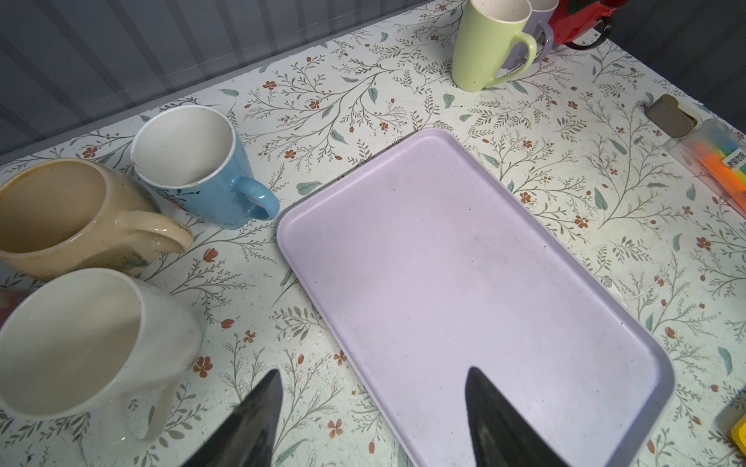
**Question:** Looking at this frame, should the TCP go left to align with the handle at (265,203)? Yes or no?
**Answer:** yes

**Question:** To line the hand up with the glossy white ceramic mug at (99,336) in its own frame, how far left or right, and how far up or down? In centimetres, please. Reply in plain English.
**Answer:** Aligning the claw with the glossy white ceramic mug at (99,336) in the gripper's frame takes 21.8cm left and 7.5cm down.

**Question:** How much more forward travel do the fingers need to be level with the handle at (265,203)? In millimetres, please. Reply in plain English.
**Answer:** Measured along the approach axis, the fingertips are short of the handle at (265,203) by 155mm.

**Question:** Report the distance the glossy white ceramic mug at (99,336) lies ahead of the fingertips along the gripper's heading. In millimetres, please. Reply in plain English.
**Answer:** The gripper's remaining advance to be level with the glossy white ceramic mug at (99,336) is 94mm.

